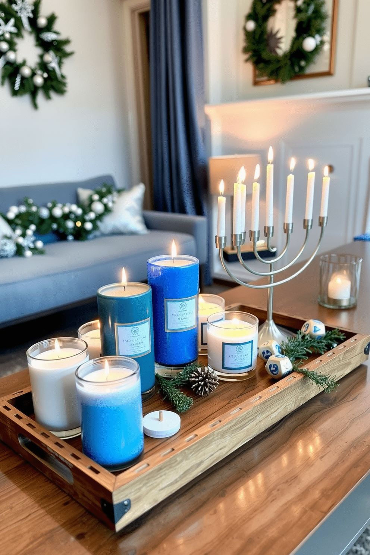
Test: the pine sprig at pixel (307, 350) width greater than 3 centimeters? Yes
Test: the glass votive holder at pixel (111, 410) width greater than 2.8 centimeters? Yes
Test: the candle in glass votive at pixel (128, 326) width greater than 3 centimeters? Yes
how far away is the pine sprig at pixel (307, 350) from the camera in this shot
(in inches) 36.5 inches
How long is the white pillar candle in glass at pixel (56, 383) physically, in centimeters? 10.4 centimeters
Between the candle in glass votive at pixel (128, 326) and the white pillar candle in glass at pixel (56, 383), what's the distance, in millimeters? 101 millimeters
